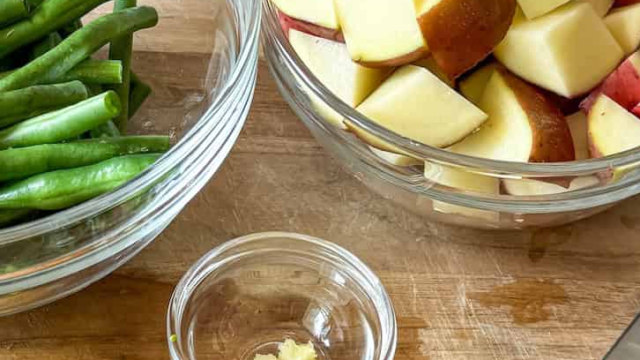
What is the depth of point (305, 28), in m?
0.431
